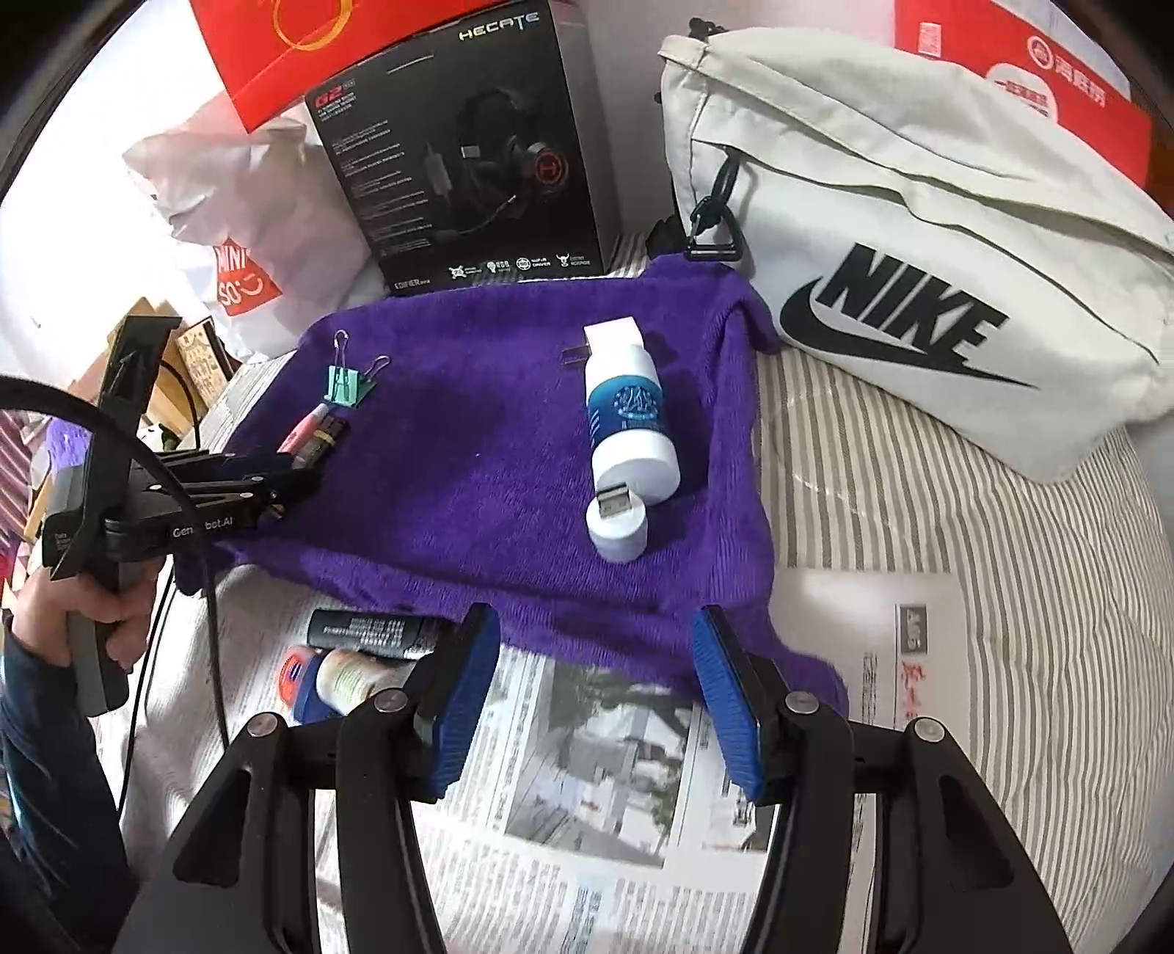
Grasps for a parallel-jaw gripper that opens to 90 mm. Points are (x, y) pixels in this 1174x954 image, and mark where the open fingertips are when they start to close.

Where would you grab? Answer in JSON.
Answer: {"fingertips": [[322, 390], [379, 393]]}

